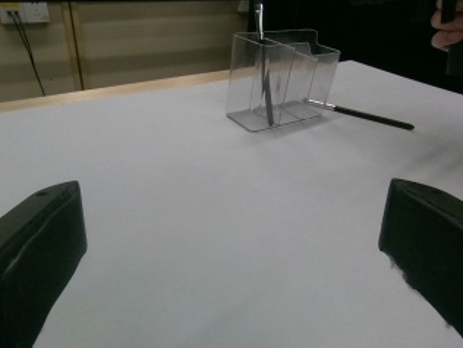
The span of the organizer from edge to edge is 13.0 cm.
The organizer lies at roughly 34.4 cm from the camera.
